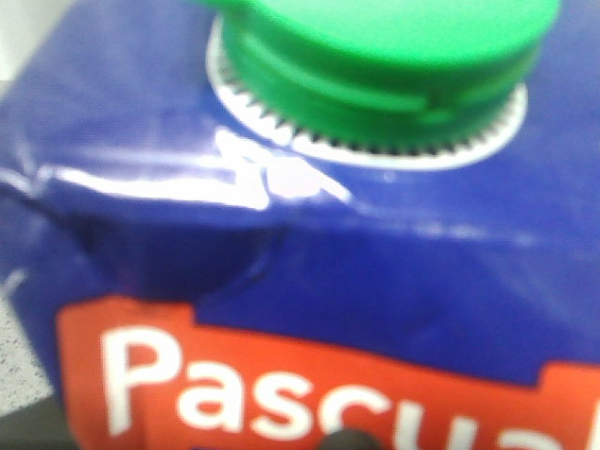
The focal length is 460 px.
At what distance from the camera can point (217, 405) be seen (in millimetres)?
68

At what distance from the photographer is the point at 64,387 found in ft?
0.23

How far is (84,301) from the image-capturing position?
0.209 feet

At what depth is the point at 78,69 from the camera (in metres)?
0.07

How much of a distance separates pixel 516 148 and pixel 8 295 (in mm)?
73

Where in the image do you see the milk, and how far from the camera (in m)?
[309,281], 0.059 m

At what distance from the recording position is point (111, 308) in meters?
0.06

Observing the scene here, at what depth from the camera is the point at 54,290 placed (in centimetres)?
6.4

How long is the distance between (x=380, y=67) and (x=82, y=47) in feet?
0.15

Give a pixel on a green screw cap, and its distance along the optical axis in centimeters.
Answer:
[376,55], 5.5 centimeters

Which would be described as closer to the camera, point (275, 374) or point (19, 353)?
point (275, 374)

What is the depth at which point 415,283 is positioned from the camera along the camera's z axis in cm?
5.7

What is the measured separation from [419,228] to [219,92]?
0.109 ft

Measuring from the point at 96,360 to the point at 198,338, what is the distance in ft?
0.05

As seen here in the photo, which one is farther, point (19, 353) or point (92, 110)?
point (19, 353)

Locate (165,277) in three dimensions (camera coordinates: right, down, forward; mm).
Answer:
(-17, 7, 60)

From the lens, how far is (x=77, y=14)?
73 millimetres

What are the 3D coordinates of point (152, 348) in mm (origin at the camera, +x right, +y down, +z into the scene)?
(-20, 17, 66)

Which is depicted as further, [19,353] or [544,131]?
[19,353]
